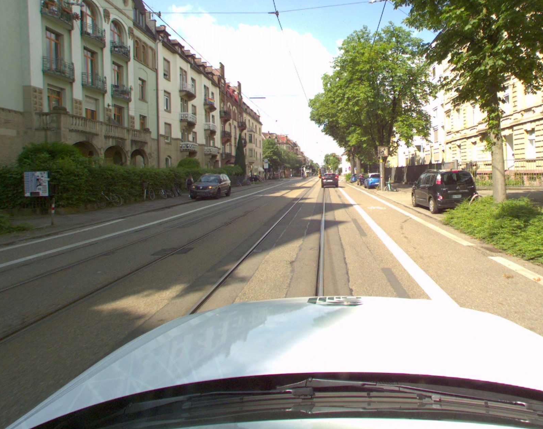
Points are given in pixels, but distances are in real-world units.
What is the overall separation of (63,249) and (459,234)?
9424 millimetres

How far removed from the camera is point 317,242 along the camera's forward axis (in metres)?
7.40

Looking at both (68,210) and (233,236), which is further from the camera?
(68,210)

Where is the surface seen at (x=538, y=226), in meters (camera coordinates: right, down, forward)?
(5.17, 0.27, 5.67)

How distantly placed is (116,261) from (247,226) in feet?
13.3

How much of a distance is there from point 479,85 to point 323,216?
6581mm

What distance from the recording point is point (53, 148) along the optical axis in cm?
1731

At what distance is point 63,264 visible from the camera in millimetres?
6928

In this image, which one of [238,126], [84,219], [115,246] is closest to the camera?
[115,246]

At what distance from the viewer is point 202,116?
46983 millimetres

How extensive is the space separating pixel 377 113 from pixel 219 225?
15914 mm

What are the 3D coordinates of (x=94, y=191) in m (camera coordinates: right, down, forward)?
(-8.36, -1.21, 17.78)

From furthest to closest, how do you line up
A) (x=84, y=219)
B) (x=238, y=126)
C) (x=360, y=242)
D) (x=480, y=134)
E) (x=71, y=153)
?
(x=238, y=126)
(x=480, y=134)
(x=71, y=153)
(x=84, y=219)
(x=360, y=242)

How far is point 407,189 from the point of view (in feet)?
83.4

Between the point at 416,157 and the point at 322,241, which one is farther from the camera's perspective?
the point at 416,157

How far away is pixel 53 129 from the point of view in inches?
830

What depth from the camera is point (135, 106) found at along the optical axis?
31824 millimetres

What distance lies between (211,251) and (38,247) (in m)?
4.75

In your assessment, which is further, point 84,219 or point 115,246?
point 84,219

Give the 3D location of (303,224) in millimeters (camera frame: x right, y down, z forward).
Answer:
(1017, 288, 10006)

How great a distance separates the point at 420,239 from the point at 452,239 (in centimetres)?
73

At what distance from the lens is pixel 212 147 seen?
167 feet

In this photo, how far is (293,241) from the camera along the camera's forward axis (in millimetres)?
7668
